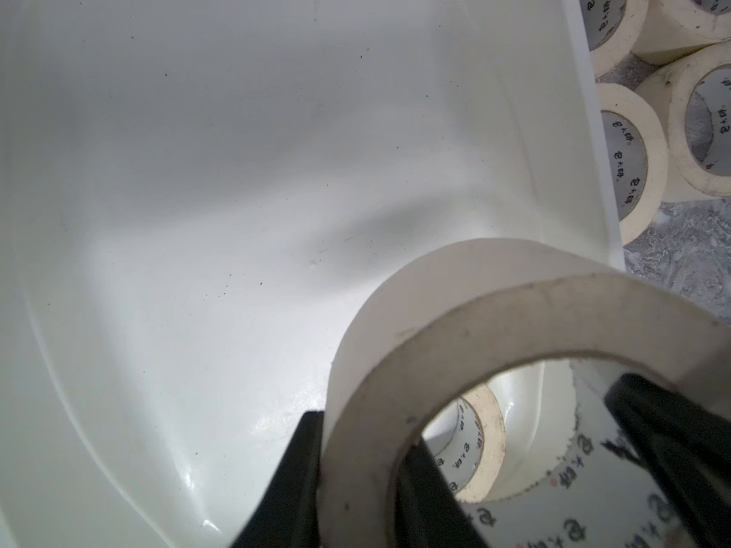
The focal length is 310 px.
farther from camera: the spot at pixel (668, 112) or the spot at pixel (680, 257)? The spot at pixel (680, 257)
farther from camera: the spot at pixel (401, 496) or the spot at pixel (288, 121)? The spot at pixel (288, 121)
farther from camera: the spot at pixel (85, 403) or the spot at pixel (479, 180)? The spot at pixel (479, 180)
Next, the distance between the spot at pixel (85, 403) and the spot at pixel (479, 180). About 30.4 cm
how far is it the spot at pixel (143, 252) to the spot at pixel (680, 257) About 44.6 cm
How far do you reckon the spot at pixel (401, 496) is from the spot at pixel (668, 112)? About 30.7 cm
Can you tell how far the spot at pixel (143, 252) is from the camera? About 21.0 cm
